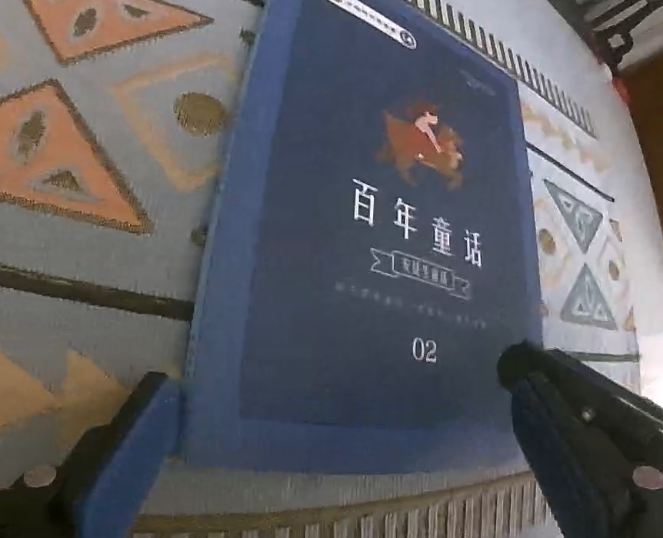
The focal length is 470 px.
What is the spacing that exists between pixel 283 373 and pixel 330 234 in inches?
1.93

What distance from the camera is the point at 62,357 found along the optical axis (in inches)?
4.05

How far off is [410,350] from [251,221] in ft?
0.233

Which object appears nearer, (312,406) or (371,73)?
(312,406)

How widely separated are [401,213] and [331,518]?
11.2 cm

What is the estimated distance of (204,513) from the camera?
0.368 ft

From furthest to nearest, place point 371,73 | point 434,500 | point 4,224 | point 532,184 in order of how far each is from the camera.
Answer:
point 532,184 → point 371,73 → point 434,500 → point 4,224

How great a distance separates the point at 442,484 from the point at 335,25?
19.2 centimetres

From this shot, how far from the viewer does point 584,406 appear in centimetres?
12.6

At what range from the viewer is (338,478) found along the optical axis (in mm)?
138

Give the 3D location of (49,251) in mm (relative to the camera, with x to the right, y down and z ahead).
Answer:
(-73, -4, 107)

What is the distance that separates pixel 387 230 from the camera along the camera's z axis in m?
0.171

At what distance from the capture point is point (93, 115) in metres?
0.122

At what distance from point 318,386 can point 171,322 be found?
48 mm

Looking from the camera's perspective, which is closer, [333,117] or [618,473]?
[618,473]

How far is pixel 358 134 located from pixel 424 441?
11.6 cm

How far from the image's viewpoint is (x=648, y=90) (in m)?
0.500

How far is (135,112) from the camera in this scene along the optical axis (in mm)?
130

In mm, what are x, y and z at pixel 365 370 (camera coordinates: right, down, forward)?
(11, 33, 151)

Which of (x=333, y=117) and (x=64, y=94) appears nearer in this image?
(x=64, y=94)

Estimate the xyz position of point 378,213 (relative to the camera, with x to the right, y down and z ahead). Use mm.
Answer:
(17, -20, 170)

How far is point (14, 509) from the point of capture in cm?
5.9

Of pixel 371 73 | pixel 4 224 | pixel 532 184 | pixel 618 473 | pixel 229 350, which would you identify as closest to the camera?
pixel 618 473
